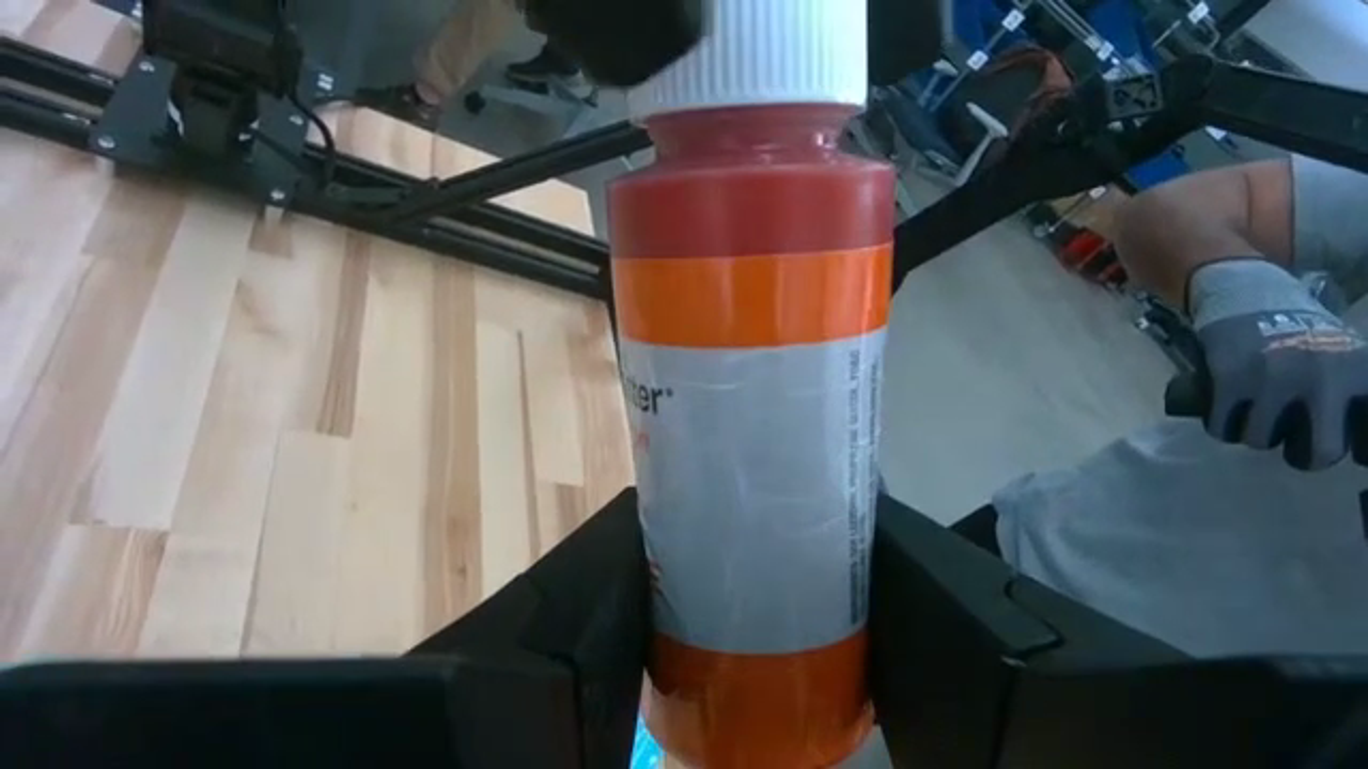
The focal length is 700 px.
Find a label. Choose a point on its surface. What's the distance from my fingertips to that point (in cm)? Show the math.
Where the fingertips would meet: at (753, 512), depth ≈ 11.0 cm
Label: at (749, 609), depth ≈ 8.4 cm
Ahead = object depth − fingertip depth = 8.4 − 11.0 = -2.6 cm
Right of the fingertips ≈ -0.3 cm
Down from the fingertips ≈ 0.7 cm
Straight-line distance = √(ahead² + right² + down²) = √((-2.6)² + (-0.3)² + 0.7²) = 2.7 cm
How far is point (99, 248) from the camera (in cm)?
45.9
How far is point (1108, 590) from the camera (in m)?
0.67
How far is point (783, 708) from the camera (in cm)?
8.8
